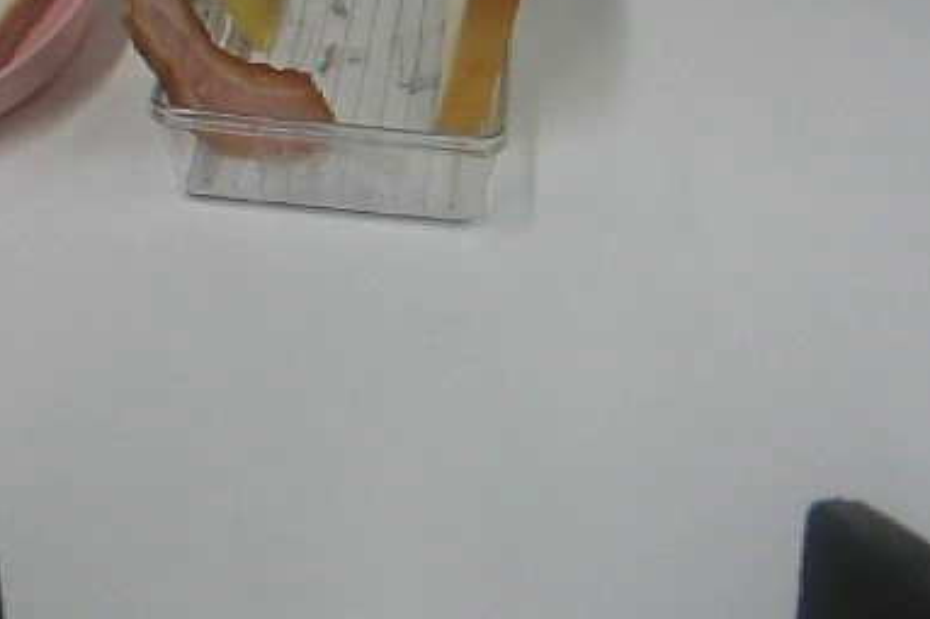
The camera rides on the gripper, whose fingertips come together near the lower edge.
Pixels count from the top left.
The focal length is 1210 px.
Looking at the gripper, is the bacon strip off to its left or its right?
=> left
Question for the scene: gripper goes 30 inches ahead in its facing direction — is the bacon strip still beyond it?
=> no
